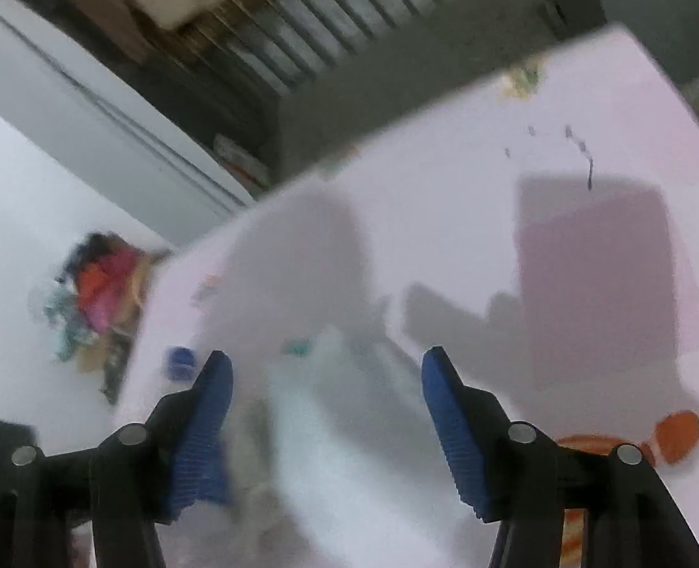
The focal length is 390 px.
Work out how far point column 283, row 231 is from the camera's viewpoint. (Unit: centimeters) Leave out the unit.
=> 40.2
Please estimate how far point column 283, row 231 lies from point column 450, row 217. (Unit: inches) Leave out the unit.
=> 7.8
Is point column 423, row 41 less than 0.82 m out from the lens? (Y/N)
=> N
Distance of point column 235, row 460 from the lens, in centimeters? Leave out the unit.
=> 28.0
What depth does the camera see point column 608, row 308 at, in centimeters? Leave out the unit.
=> 16.3
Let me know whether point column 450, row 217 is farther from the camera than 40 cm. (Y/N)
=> N
